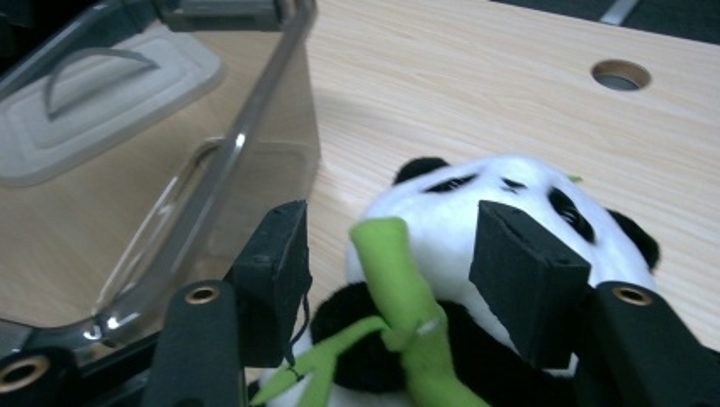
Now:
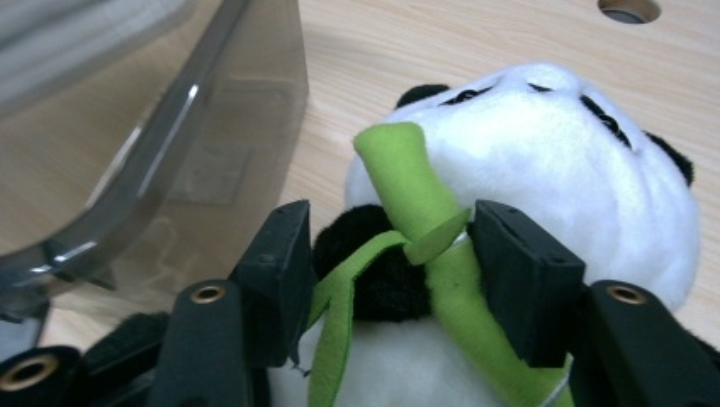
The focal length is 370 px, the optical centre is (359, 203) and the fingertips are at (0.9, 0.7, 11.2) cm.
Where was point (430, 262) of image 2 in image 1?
[403, 348]
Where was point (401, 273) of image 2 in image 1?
[379, 356]
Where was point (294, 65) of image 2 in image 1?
[308, 129]
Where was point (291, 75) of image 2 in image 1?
[305, 138]
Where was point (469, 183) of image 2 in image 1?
[446, 271]
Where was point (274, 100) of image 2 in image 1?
[290, 162]
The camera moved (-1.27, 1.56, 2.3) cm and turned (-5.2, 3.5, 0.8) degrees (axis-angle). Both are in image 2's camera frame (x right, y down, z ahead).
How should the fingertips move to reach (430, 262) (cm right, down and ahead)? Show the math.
Match in image 1: (403, 348)
Lens distortion: small
Without the rotation = (403, 348) rotated by (5.2, -3.5, -0.8) degrees = (381, 309)
Shift in x = 381 - 430 = -49 px
Pixels from centre = 381 - 359 = 22 px
Depth = (focal length * move right - pixels from centre * move ahead) / shift = (370 * (-1.27) - 22 * 2.3) / (-49) = (-469.9 - 50.6) / (-49) = -520.5 / (-49) = 10.6 cm
Right of the camera = (x - centre x) * depth / focal length = (430 - 359) * 10.6 / 370 = 2.0 cm
Down from the camera = (y - centre y) * depth / focal length = (262 - 203) * 10.6 / 370 = 1.7 cm
Offset = (right, down, depth) - fingertips = (2.0, 1.7, 10.6) - (0.9, 0.7, 11.2) = (1.1, 1.0, -0.6) cm
Would closing now pinch that exact spot? yes
